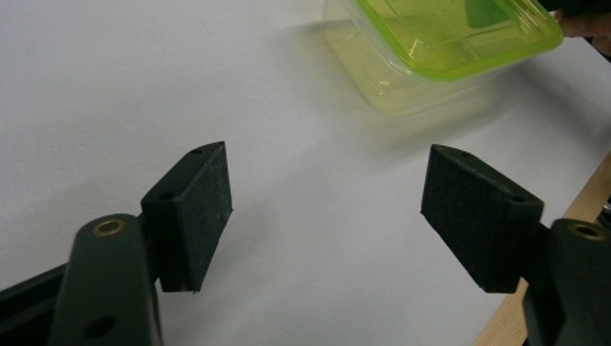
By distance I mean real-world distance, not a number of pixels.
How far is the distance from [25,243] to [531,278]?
0.486 ft

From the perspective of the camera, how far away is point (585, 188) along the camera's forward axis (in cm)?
24.8

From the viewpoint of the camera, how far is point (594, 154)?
27.8 cm

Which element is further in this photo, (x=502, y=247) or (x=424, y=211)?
(x=424, y=211)

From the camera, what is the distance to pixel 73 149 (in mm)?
123

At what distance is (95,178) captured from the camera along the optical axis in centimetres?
12.1

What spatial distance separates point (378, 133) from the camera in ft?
0.625

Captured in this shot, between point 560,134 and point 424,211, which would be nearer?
point 424,211

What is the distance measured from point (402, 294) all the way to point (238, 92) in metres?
0.129

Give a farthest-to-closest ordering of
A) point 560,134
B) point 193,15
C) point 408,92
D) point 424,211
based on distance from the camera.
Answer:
point 560,134 > point 408,92 > point 193,15 > point 424,211

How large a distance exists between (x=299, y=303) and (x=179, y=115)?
0.100 m

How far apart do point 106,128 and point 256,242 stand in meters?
0.079

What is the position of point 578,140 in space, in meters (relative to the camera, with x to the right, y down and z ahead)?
(0.246, -0.029, 0.281)

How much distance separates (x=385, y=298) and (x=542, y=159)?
0.194 m

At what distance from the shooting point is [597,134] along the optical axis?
29.9 cm

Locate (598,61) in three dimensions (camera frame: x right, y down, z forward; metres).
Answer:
(0.368, -0.139, 0.392)

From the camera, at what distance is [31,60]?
13.4cm

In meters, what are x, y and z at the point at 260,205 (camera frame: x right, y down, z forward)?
(-0.020, 0.015, 0.141)

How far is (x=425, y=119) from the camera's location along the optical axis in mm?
214

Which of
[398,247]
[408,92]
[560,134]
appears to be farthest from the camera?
[560,134]

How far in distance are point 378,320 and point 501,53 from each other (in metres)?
0.173

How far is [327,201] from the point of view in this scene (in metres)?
0.154

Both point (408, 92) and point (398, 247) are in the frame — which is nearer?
point (398, 247)
